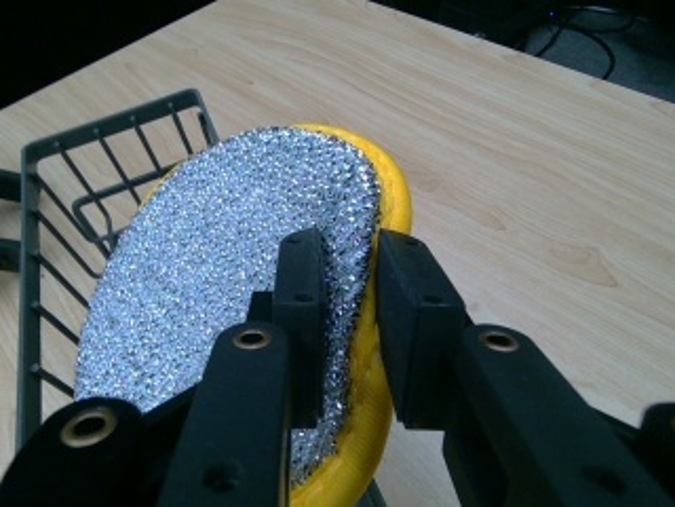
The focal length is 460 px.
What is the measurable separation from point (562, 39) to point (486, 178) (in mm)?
1555

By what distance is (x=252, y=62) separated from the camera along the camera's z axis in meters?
0.441

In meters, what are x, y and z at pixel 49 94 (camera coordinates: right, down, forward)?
(-0.289, -0.160, 0.441)

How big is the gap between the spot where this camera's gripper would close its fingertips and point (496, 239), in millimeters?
196

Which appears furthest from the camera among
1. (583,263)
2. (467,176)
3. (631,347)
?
(467,176)

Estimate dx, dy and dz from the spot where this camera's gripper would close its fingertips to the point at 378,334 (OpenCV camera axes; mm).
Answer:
(6, 10, -21)

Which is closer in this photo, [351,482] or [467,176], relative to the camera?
[351,482]

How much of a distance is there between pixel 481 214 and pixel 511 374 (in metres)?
0.248

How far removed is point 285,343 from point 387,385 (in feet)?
0.091

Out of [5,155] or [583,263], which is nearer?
[583,263]

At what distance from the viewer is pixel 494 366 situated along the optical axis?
6.5 cm

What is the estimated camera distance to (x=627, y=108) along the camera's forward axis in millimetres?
348

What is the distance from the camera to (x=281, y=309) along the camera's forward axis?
0.075 m

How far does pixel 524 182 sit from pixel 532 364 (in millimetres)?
270

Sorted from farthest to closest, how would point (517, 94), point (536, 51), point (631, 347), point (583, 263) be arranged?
point (536, 51)
point (517, 94)
point (583, 263)
point (631, 347)

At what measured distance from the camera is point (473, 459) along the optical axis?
6.9cm

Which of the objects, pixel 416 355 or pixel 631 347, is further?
pixel 631 347

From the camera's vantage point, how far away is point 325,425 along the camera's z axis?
0.274ft

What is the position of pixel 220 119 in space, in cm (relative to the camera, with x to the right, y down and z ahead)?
(-10.1, -11.5, 38.8)

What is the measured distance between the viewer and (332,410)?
0.084m

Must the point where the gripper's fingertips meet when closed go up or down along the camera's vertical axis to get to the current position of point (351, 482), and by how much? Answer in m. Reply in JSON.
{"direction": "down", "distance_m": 0.034}

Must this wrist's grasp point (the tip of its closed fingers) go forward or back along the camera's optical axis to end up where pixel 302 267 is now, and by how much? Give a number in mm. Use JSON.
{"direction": "back", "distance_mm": 27}

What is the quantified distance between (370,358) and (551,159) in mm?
285

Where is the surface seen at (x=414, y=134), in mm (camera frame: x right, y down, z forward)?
(58, -91, 352)

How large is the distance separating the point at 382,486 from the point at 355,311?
14.8cm

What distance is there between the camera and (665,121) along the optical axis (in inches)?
13.22

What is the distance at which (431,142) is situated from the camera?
1.128 feet
